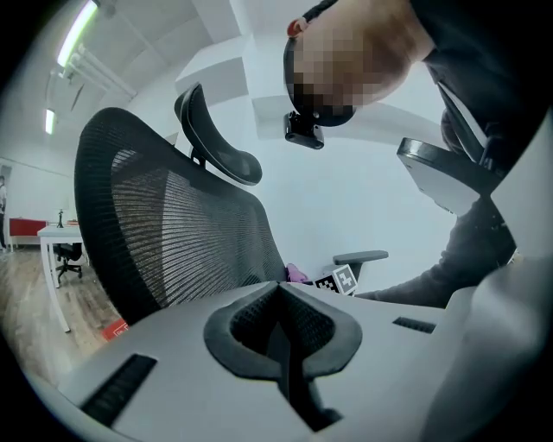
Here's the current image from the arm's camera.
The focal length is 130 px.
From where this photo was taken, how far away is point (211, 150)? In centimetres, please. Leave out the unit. 21.8
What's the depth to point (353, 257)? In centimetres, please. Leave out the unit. 45.6
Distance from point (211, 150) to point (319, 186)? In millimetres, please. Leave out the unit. 497
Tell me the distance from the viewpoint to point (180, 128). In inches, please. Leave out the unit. 24.2
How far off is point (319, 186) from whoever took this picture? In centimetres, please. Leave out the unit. 58.7
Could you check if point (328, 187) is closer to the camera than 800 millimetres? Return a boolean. True
